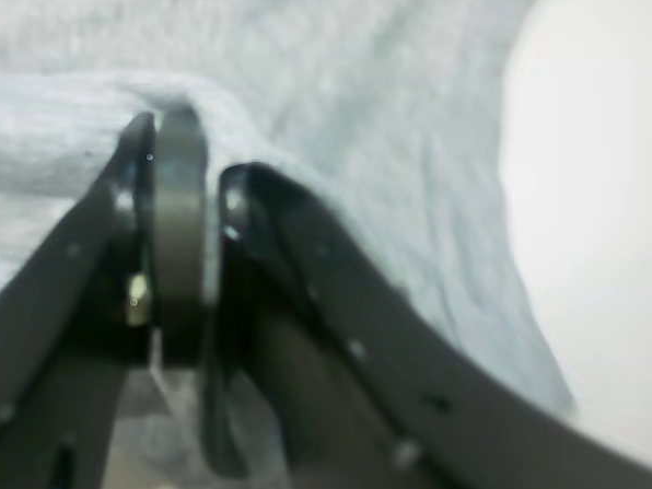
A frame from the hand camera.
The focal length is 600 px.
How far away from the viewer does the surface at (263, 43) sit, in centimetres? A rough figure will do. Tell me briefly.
Approximately 17 centimeters.
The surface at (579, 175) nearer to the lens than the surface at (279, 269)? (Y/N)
N
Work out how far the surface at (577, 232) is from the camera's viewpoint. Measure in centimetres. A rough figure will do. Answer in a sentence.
I'd estimate 21 centimeters.
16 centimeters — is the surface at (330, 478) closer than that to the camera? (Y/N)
Y
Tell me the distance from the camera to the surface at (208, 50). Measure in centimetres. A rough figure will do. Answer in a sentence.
It's 16 centimeters away.
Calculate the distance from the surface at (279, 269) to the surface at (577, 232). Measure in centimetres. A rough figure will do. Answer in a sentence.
They're about 15 centimeters apart.
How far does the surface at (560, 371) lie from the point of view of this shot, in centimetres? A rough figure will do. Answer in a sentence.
It's 20 centimeters away.
